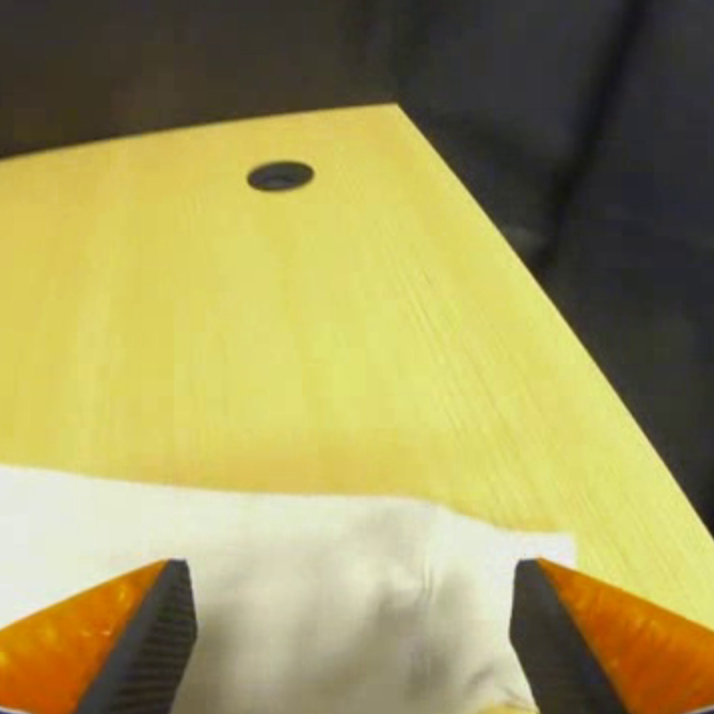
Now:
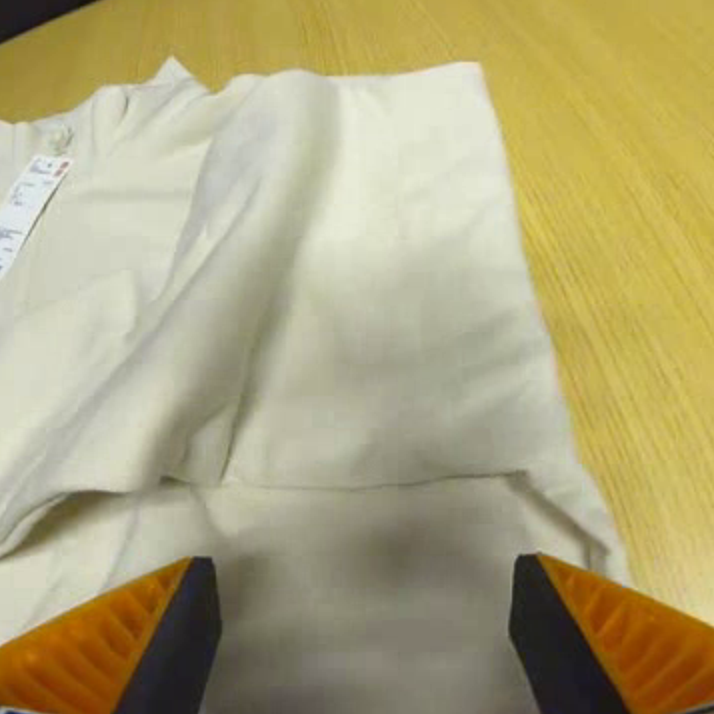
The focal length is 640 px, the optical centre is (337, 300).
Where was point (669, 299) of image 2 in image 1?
out of view
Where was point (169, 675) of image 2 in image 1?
on the gripper
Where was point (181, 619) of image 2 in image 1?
on the gripper
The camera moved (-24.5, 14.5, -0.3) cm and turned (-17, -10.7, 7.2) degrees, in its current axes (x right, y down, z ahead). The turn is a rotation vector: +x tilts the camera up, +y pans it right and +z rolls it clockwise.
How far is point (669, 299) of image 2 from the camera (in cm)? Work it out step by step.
In image 1: out of view, so can't triangulate
Depth ≈ 24.1 cm
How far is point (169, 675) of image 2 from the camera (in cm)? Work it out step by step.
In image 1: it moves with the camera, so can't triangulate
Depth ≈ 10.0 cm
